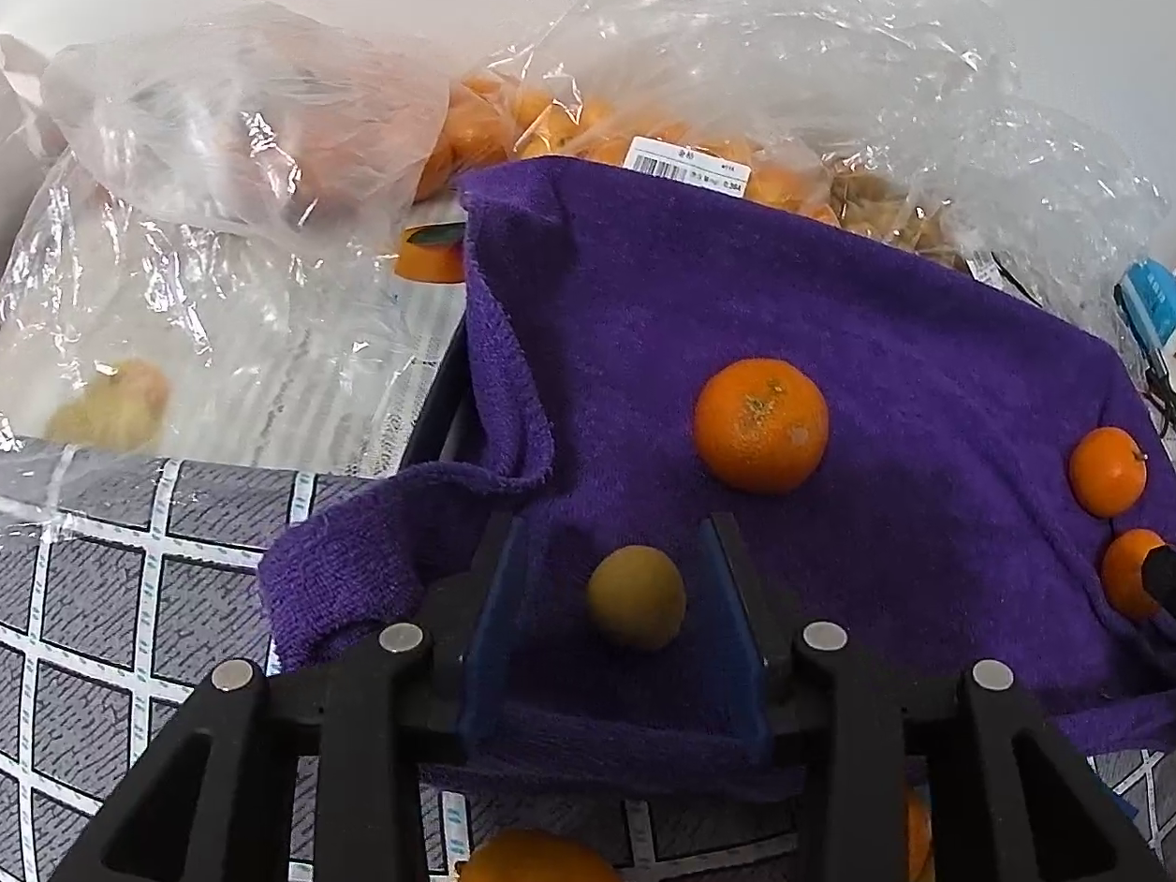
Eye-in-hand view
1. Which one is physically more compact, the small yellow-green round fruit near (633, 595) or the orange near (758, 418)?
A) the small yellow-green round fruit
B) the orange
A
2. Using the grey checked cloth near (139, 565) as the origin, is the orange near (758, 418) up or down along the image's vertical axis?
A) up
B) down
A
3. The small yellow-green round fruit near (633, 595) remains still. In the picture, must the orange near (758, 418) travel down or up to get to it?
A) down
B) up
A
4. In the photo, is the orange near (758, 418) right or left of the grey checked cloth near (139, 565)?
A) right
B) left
A
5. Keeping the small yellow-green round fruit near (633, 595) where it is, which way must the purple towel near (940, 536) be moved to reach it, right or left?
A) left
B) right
A
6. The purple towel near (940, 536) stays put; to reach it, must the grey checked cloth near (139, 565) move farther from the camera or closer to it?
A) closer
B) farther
B
